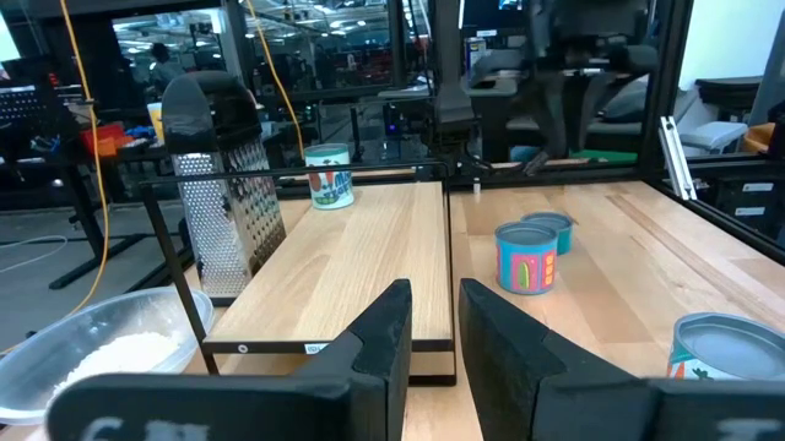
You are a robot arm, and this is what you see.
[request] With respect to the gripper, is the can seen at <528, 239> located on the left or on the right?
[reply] right
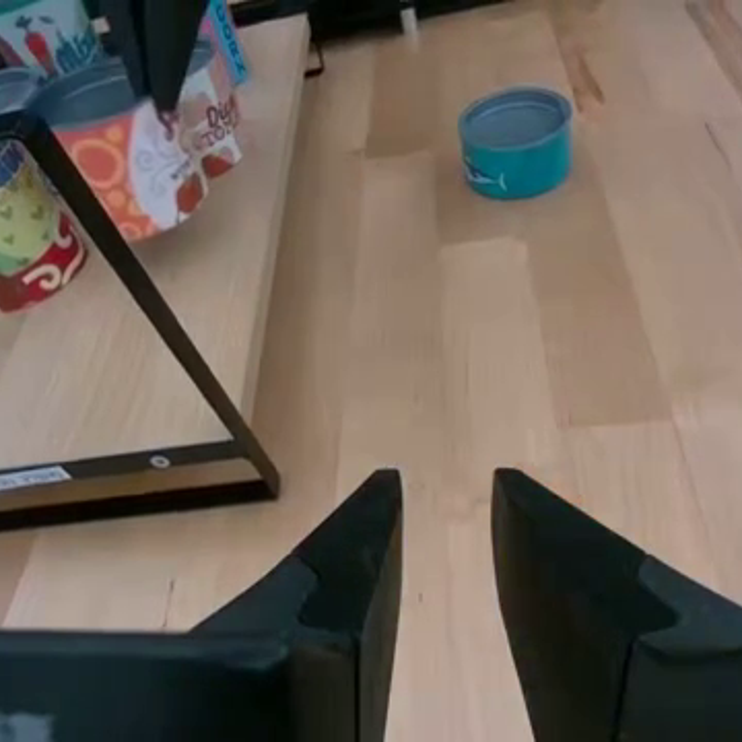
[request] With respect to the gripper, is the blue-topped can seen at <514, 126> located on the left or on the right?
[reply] right
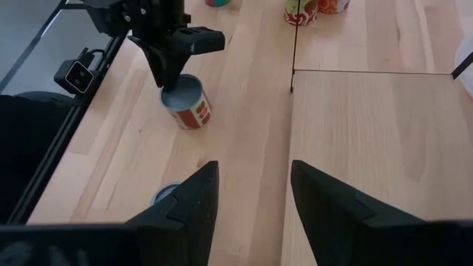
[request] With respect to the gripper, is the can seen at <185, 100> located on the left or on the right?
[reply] left
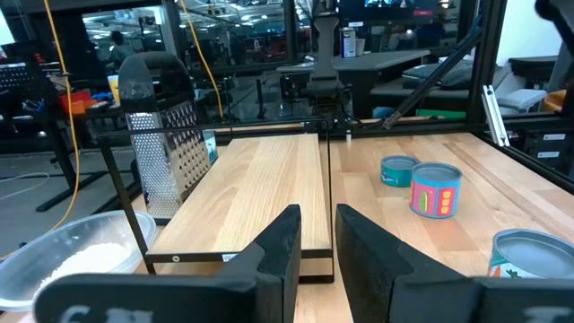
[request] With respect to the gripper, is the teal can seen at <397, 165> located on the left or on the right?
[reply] right
